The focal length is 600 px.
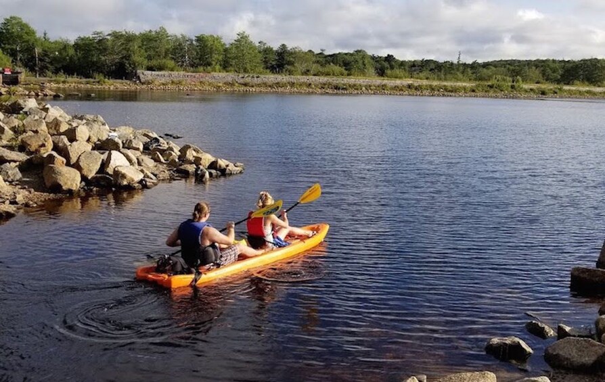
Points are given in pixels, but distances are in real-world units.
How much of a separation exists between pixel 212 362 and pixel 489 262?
7.30m

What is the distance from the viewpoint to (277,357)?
884 centimetres

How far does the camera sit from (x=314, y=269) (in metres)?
12.8

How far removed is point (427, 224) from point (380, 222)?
1279 mm

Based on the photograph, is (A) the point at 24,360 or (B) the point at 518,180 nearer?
(A) the point at 24,360

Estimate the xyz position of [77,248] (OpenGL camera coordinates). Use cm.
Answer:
(-505, -129, -1351)

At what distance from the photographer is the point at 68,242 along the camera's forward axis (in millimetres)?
13961

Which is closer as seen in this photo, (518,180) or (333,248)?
(333,248)

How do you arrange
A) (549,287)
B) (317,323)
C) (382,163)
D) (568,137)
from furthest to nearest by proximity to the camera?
(568,137)
(382,163)
(549,287)
(317,323)

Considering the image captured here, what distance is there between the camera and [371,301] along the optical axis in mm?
10977

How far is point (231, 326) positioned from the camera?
988cm

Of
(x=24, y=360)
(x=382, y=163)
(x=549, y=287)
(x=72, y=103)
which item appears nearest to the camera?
(x=24, y=360)

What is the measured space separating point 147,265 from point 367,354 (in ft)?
17.8

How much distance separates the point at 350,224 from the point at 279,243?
314cm

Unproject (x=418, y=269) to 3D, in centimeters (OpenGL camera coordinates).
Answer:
(248, -168, -1287)

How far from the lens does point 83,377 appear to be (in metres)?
8.09

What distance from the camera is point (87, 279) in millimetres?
11492

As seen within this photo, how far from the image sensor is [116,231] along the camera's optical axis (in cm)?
1506

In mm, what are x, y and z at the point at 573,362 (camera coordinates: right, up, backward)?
(3762, -2386, -8352)

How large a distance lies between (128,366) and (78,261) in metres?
4.79

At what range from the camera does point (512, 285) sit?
1198 centimetres

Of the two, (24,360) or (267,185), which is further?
(267,185)

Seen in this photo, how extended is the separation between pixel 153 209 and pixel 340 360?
33.1ft
